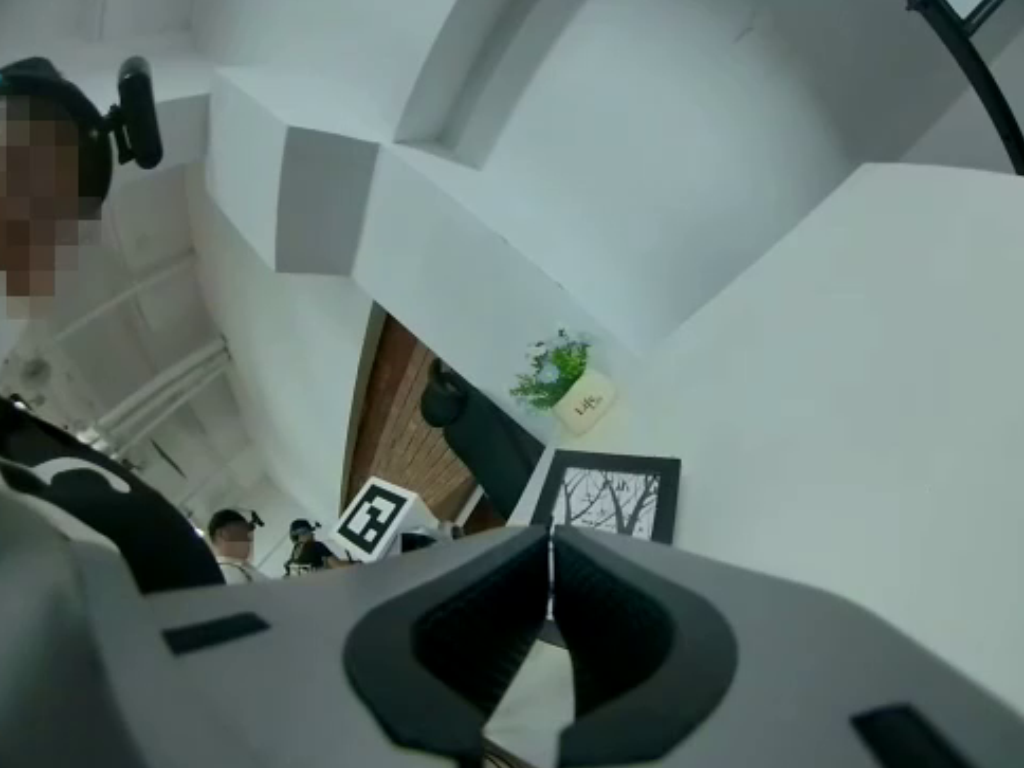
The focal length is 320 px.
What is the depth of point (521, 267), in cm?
60.8
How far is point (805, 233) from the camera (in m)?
0.37
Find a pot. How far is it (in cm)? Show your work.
Pixel: (576, 386)
Edges: (565, 426), (607, 378)
Apparent size = √((607 − 565)² + (426 − 378)²) = 64 px
True size ≈ 11.5 cm
Depth = focal length × true size / apparent size = 320 × 11.5 / 64 = 57.5 cm
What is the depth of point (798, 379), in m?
0.23
